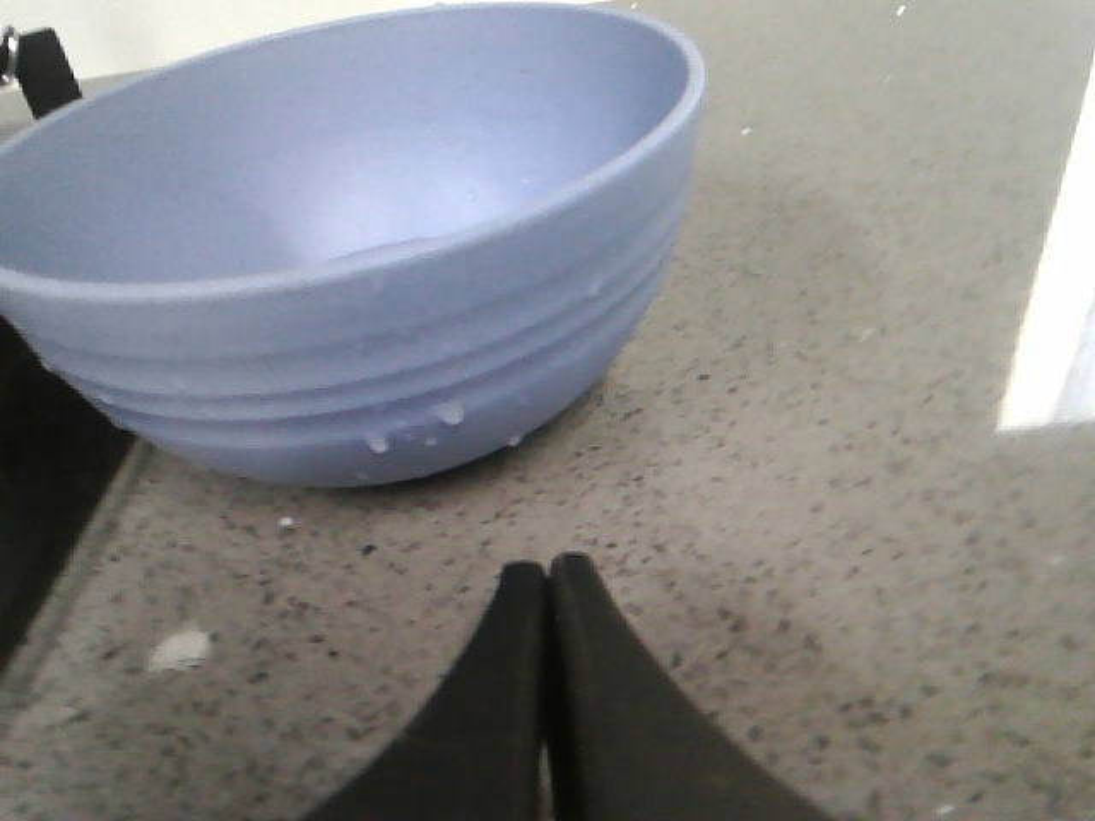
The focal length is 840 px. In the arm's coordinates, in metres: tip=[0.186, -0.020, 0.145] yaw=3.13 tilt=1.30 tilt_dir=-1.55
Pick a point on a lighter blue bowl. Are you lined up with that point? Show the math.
Lighter blue bowl: pixel (332, 187)
Going straight down, the gripper lands at: (585, 750)
Gap right in the picture ≈ -0.061 m
Gap up in the picture ≈ 0.158 m
Picture right, in the arm's axes = (cos(yaw), sin(yaw)) = (cos(3.13), sin(3.13)) = (-1.000, 0.012)
Picture up, in the arm's axes = (-sin(yaw), cos(yaw)) = (-0.012, -1.000)
Move = gap right * picture right + gap up * picture up = -0.061 * (-1.000, 0.012) + 0.158 * (-0.012, -1.000) = (0.059, -0.159) m
New position = tip + move = (0.186, -0.020) + (0.059, -0.159) = (0.245, -0.179) m
Distance to move = sqrt(0.059^2 + (-0.159)^2) = 0.170 m
Lined up (within 0.02 m)? 0.170 >= 0.02, so no
